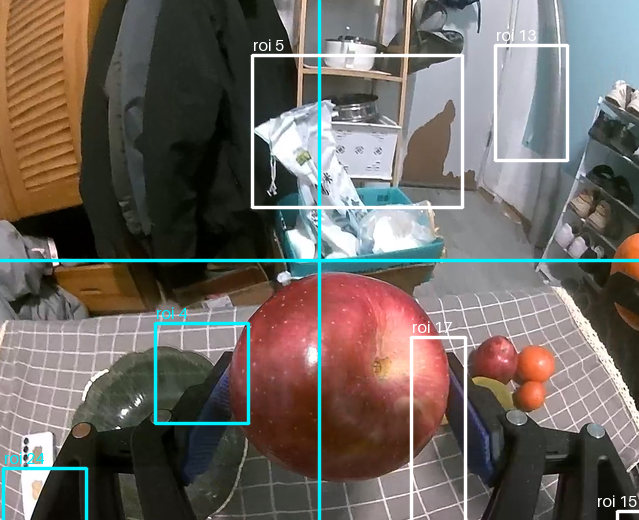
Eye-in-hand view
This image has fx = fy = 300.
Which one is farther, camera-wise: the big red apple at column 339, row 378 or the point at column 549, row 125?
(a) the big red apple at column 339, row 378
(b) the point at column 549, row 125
(b) the point at column 549, row 125
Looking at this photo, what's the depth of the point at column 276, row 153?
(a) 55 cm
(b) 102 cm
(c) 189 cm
(a) 55 cm
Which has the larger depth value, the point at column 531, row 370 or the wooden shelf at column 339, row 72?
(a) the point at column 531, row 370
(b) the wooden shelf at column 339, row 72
(b) the wooden shelf at column 339, row 72
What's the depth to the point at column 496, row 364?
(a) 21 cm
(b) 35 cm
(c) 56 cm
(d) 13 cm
(b) 35 cm
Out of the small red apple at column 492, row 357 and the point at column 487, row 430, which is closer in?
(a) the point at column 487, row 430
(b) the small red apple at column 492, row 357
(a) the point at column 487, row 430
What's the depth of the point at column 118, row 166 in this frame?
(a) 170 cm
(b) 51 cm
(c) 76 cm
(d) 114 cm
(b) 51 cm
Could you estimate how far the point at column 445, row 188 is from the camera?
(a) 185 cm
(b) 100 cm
(a) 185 cm
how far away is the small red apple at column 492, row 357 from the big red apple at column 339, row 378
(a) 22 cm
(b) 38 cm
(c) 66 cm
(b) 38 cm
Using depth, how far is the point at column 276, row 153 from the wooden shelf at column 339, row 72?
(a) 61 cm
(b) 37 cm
(b) 37 cm
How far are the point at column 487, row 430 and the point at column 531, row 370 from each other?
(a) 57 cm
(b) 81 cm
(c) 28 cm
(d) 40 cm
(d) 40 cm
